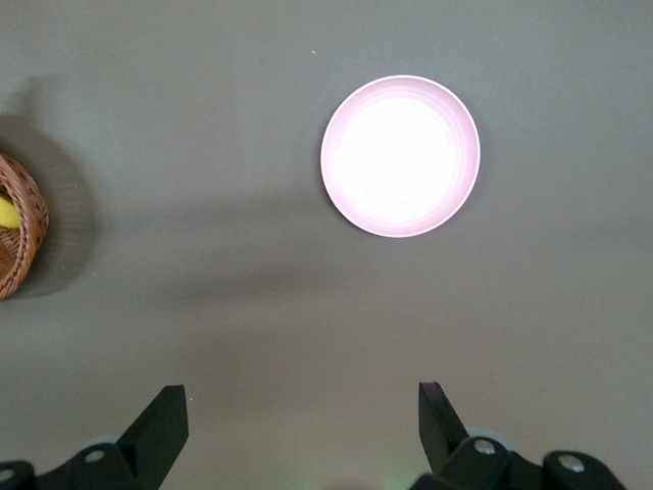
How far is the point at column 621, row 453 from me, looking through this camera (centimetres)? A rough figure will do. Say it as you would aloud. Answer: Sixty-two centimetres
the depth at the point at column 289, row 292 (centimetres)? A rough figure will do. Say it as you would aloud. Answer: Fifty-five centimetres
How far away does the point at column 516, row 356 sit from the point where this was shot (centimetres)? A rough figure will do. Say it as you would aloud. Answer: Fifty-seven centimetres
